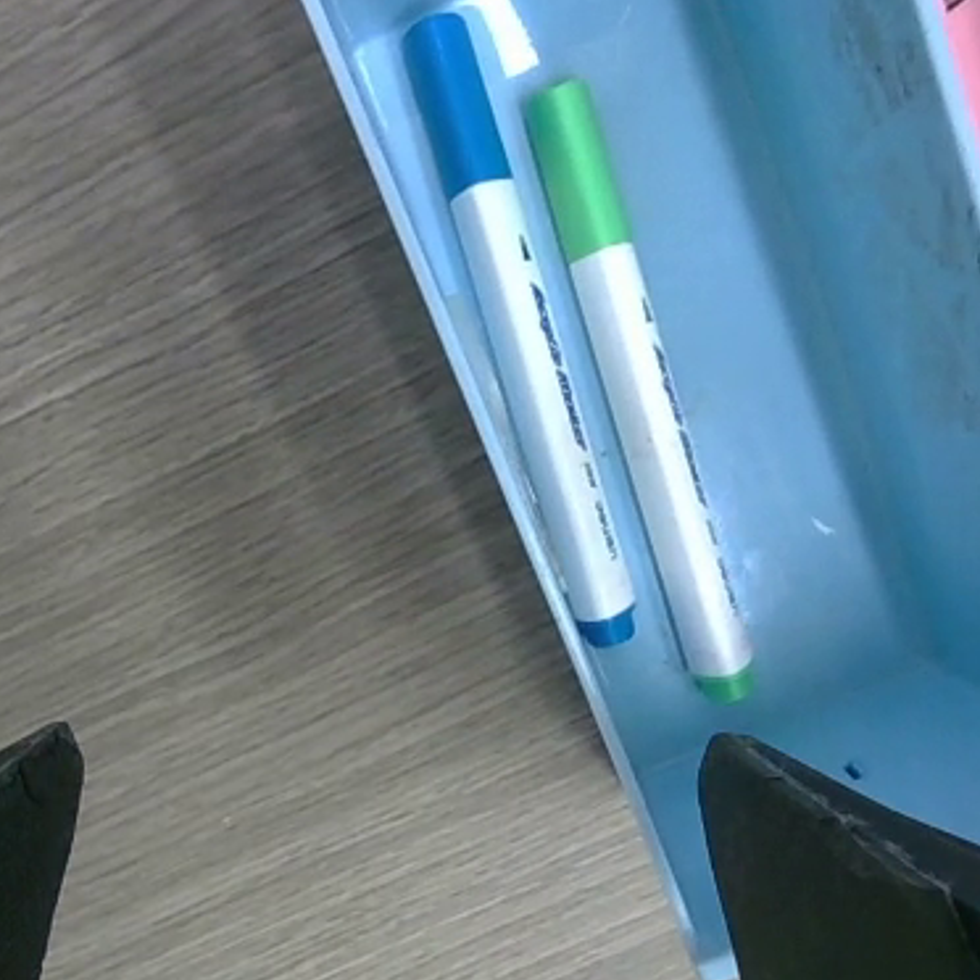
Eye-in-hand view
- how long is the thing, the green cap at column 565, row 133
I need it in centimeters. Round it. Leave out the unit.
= 3
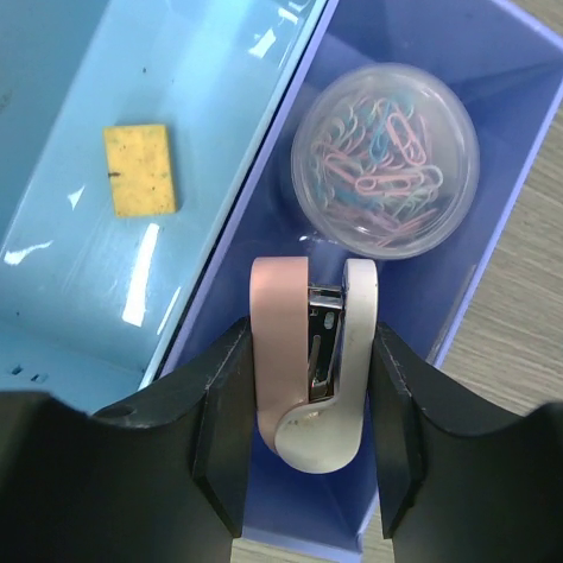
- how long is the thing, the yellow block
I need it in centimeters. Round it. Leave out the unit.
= 3
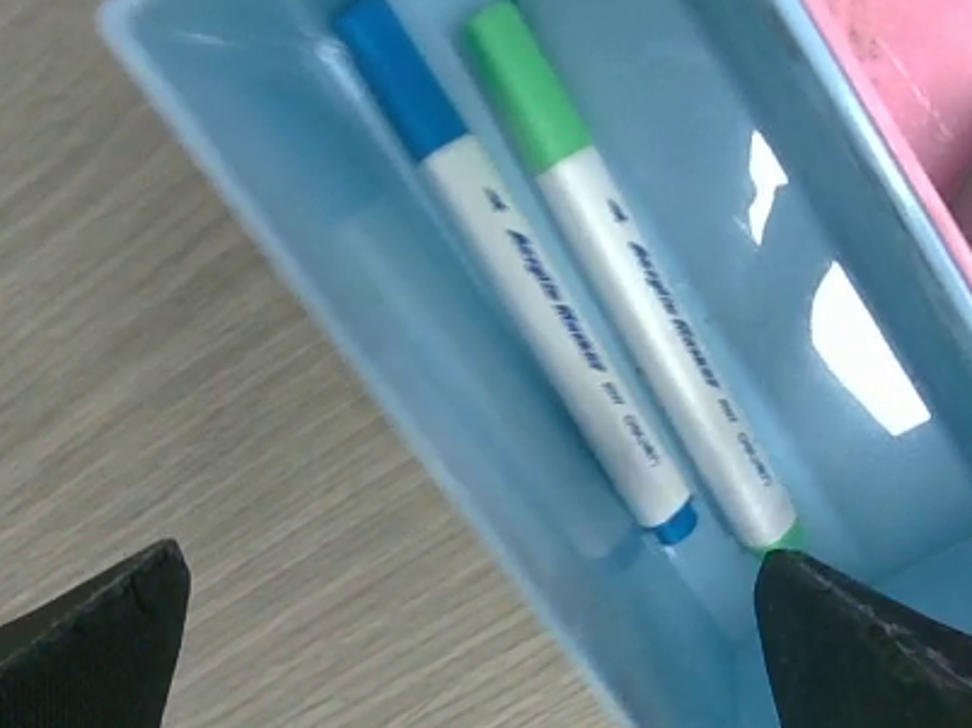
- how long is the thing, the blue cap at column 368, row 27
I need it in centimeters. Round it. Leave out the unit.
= 3
